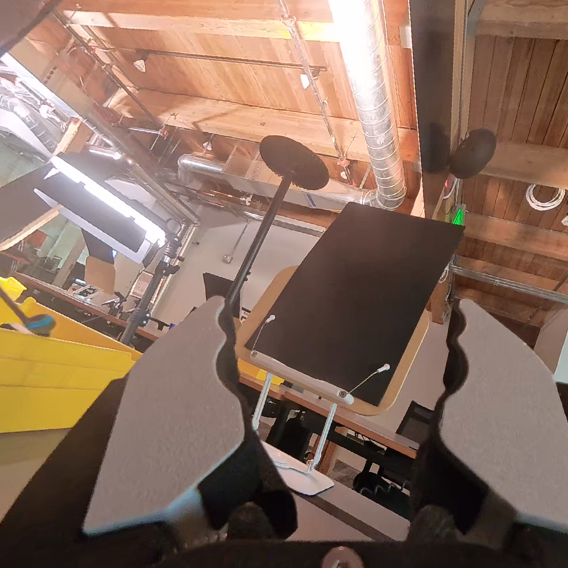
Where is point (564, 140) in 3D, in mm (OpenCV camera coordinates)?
(2345, -1184, 2802)

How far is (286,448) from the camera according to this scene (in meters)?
2.248

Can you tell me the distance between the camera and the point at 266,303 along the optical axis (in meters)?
0.762

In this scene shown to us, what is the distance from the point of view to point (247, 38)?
12.068 ft

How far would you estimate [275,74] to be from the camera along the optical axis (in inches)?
153.36

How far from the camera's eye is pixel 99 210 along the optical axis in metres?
0.963

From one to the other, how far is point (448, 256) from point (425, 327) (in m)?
0.179

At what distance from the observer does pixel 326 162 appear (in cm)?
454.1

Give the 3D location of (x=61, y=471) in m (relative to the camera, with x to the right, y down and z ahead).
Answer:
(-0.040, 0.035, 0.071)

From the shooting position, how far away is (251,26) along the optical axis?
3.007 m

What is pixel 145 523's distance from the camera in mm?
60

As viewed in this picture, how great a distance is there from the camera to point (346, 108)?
3814 millimetres

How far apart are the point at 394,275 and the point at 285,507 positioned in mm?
483

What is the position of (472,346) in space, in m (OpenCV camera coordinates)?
(0.052, 0.017, 0.091)

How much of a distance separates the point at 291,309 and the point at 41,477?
663 millimetres
